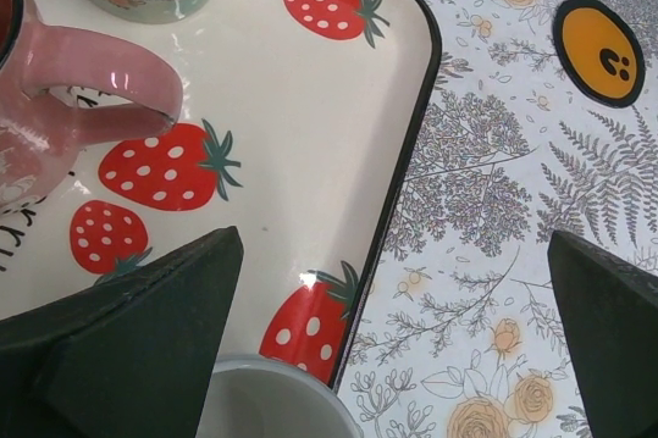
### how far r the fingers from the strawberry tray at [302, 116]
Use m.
0.163 m

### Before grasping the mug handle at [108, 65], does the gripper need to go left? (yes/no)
yes

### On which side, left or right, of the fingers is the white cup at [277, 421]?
left

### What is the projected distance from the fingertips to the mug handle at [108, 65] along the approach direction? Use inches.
1.9 in

